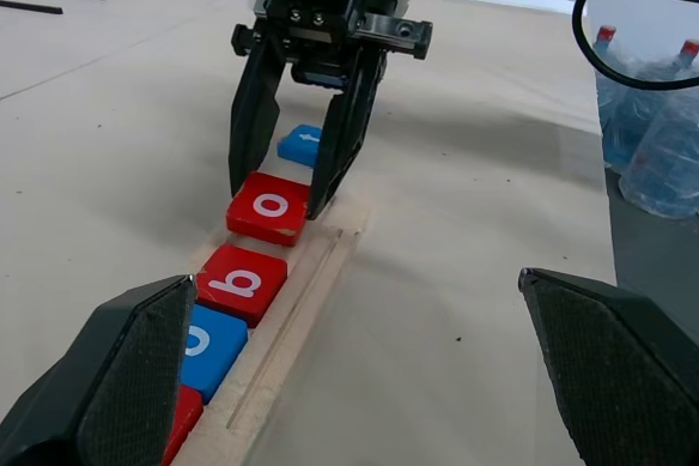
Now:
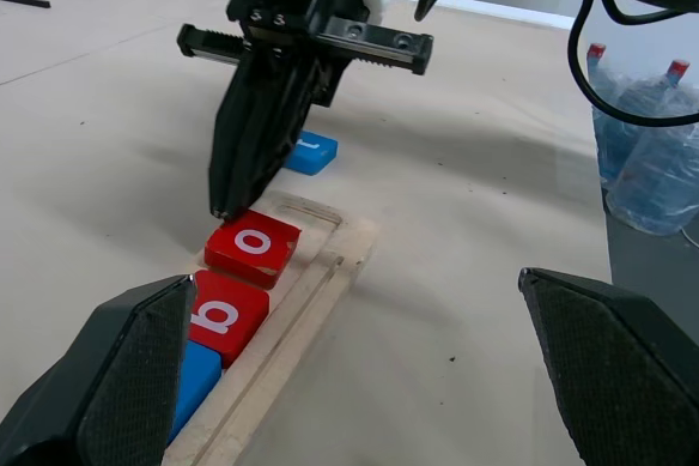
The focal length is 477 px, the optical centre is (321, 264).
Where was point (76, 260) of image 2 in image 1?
[104, 251]
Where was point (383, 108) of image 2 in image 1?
[390, 98]
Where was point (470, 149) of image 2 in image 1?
[476, 135]
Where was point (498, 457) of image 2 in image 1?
[506, 419]
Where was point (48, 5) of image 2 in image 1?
[60, 11]
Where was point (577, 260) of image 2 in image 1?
[582, 238]
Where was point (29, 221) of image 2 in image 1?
[58, 216]
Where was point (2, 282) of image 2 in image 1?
[38, 272]
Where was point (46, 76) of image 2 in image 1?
[64, 79]
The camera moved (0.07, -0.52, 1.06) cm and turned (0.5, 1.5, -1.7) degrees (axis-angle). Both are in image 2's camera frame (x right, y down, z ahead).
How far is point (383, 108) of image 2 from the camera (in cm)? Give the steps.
In image 1: (390, 98)
Lens distortion: small
With the camera's turn undone = (390, 98) rotated by (-0.5, -1.5, 1.7) degrees = (382, 105)
Parallax in y = 105 - 108 = -3 px, too small to triangulate
Estimated depth ~ 34.2 cm
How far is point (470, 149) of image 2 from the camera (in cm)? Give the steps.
In image 1: (476, 135)
Lens distortion: small
With the camera's turn undone = (476, 135) rotated by (-0.5, -1.5, 1.7) degrees = (466, 145)
Parallax in x = 466 - 470 = -4 px, too small to triangulate
Estimated depth ~ 30.7 cm
